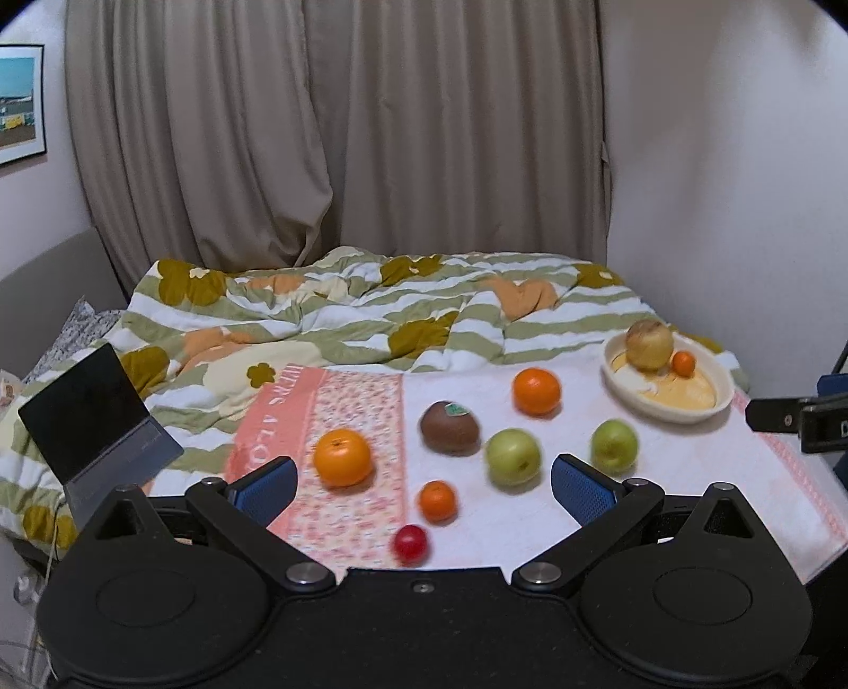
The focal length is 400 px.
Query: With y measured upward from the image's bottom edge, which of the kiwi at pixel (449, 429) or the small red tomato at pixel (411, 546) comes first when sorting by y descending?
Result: the kiwi
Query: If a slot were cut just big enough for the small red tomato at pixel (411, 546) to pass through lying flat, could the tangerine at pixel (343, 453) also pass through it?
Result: no
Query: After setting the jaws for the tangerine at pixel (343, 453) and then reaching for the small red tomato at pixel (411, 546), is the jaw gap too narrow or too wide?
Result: too wide
